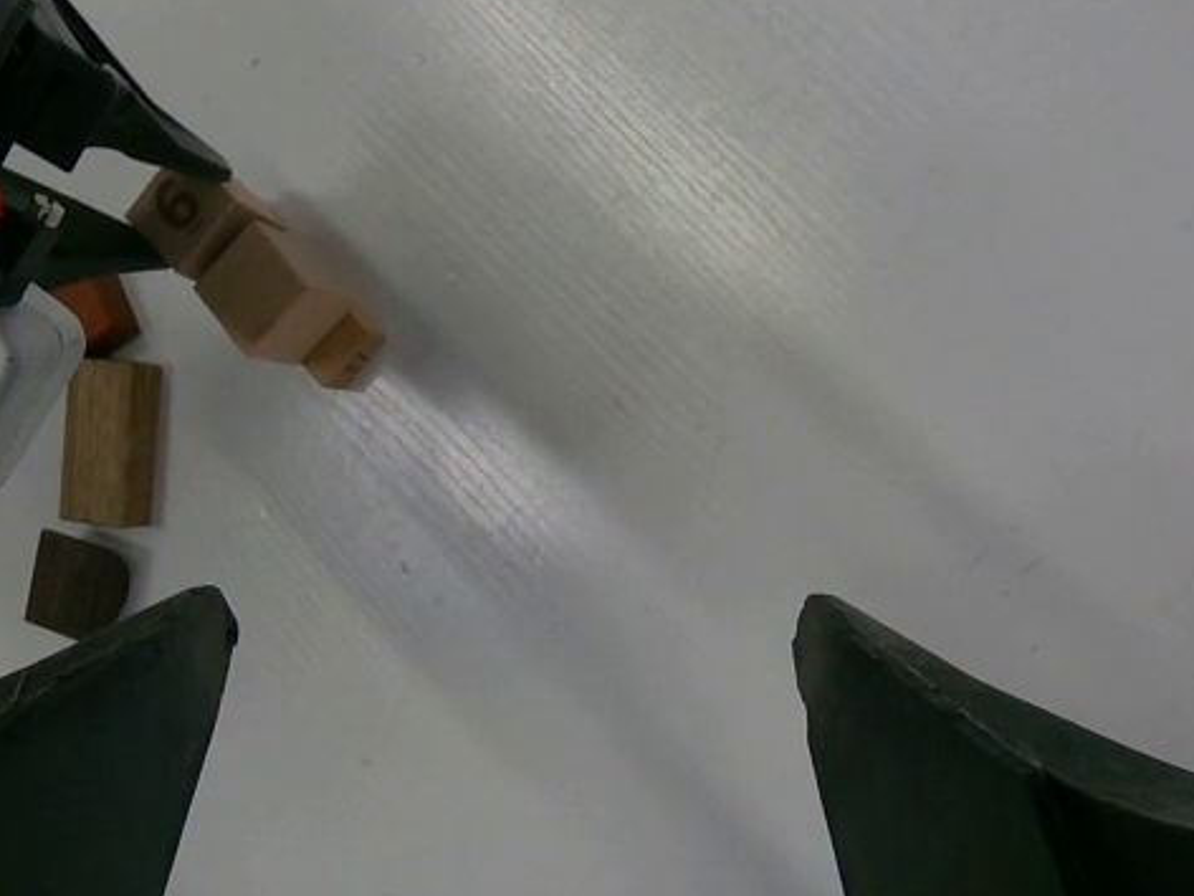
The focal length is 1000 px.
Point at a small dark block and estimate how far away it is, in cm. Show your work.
Position in the image: (82, 578)
Edge pixels: (34, 576), (123, 603)
Apparent size = √((123 − 34)² + (603 − 576)²) = 93 px
Real size ≈ 3.3 cm
Distance = focal length × real size ÷ apparent size = 1000 × 3.3 ÷ 93 = 35.5 cm
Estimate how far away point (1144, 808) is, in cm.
7.1
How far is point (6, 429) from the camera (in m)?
0.162
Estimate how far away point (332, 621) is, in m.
0.340
